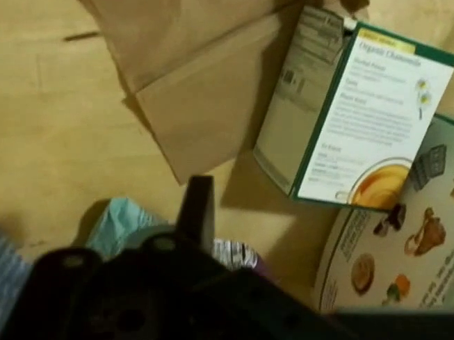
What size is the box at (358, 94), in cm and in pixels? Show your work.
Real span ≈ 10.8 cm
Opposite edges: (321, 202), (381, 29)
Span in pixels = √((381 - 321)² + (202 - 29)²) = 183 px
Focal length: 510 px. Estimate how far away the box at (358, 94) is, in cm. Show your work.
Depth = focal length · real span / span in pixels = 510 · 10.8 / 183 = 30.1 cm
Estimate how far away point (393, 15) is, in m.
0.362
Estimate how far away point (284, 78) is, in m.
0.336
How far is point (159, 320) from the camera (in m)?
0.117
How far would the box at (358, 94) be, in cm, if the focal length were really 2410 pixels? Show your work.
Depth = focal length · real span / span in pixels = 2410 · 10.8 / 183 = 142.2 cm
